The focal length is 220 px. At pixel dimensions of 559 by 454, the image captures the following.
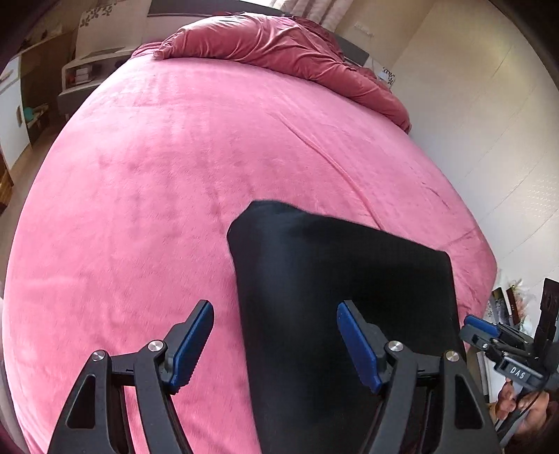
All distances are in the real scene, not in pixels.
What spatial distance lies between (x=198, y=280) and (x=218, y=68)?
749 mm

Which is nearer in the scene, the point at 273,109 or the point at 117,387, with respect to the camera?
the point at 117,387

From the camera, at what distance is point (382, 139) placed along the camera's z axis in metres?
0.67

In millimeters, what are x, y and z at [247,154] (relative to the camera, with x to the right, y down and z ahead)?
(-42, -137, 310)

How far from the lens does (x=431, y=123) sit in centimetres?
135.9

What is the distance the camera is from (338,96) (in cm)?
84.5

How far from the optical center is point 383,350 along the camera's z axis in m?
0.07

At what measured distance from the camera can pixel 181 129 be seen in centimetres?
29.4

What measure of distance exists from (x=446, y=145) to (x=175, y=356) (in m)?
2.17

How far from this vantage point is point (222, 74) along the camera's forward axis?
20.26 inches

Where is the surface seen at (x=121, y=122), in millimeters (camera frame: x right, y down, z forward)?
(-272, -215, 264)

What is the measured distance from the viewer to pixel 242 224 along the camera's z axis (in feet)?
0.59

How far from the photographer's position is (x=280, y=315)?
14.1cm

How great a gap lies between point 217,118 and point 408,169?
633 mm

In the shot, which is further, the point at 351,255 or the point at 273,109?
the point at 273,109

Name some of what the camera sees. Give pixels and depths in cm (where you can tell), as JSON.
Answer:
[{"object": "pants", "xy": [332, 279], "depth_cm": 16.0}, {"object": "white wall", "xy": [489, 140]}, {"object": "crumpled dark pink duvet", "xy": [280, 45]}]

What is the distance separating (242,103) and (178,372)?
0.51 metres

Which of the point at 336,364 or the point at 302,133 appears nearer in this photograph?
the point at 336,364
